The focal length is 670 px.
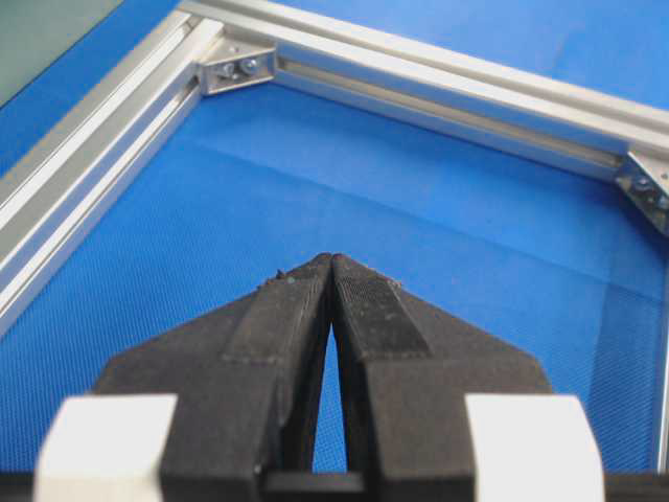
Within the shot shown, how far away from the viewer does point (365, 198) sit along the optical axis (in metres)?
0.303

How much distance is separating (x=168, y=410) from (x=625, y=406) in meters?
0.222

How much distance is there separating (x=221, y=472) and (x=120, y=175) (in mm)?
253

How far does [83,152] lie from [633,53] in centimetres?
31.5

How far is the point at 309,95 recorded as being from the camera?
0.347 meters

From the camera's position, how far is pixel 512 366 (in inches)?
2.91

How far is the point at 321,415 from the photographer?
235 millimetres

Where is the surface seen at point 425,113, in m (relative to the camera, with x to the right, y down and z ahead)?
(0.050, -0.065, 0.326)

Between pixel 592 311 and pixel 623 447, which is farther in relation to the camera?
pixel 592 311

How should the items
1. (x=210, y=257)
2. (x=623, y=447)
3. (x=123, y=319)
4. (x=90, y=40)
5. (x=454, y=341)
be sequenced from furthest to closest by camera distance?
(x=90, y=40)
(x=210, y=257)
(x=123, y=319)
(x=623, y=447)
(x=454, y=341)

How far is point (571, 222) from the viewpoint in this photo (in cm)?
30.0

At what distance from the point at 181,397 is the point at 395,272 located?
21.3 centimetres

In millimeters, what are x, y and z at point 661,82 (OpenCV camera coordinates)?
(192, -93, 375)

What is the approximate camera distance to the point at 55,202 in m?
0.267

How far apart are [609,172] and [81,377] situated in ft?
0.807

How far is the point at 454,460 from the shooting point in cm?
6.1

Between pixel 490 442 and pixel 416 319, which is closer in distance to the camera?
pixel 490 442

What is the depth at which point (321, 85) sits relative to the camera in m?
0.339

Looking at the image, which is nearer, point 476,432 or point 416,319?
point 476,432

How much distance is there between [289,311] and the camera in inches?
3.96

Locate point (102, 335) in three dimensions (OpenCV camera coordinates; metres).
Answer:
(-0.083, 0.033, 0.251)

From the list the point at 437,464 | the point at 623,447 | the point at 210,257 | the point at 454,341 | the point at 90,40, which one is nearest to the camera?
the point at 437,464
